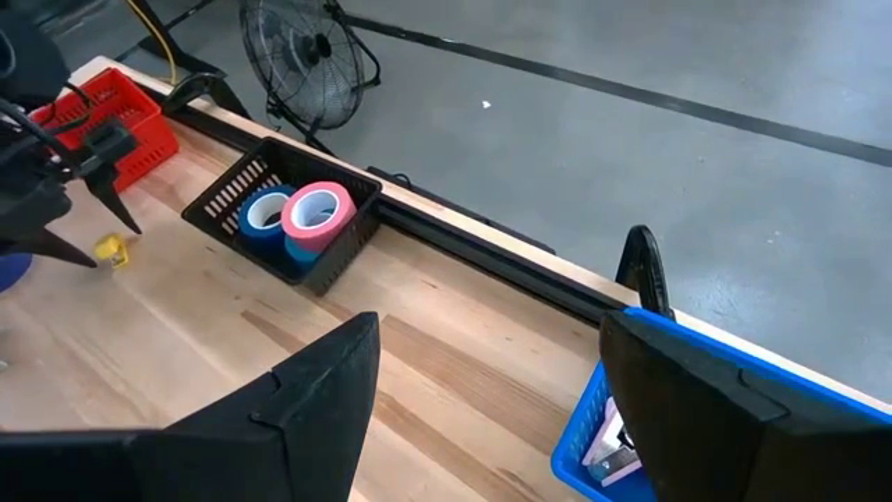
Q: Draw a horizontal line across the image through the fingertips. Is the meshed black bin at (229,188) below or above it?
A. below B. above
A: B.
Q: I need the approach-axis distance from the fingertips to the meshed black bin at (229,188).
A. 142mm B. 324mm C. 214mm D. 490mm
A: B.
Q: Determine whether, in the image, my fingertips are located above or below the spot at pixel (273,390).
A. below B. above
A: B.
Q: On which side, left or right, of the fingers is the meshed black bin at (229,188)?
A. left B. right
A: A.
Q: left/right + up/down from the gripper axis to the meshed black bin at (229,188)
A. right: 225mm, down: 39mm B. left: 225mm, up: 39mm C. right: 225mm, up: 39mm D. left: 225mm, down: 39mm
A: D.
